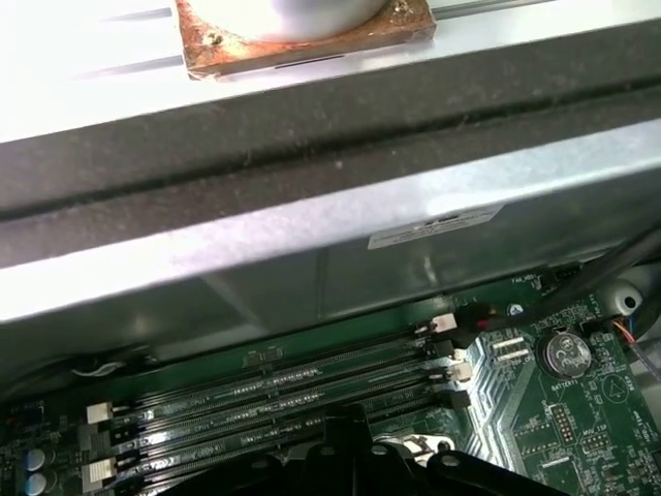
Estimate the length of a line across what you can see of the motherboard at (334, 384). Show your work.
Real span ≈ 24.7 cm
Edges: (81, 384), (635, 384)
Apparent span = 635 - 81 = 554 px
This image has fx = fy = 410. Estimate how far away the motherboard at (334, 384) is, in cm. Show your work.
Depth = focal length * real span / apparent span = 410 * 24.7 / 554 = 18.3 cm
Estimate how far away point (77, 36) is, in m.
0.253
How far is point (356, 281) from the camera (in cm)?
13.1
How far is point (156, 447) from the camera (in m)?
0.166
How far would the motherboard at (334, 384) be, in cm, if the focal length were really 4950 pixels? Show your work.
Depth = focal length * real span / apparent span = 4950 * 24.7 / 554 = 220.7 cm
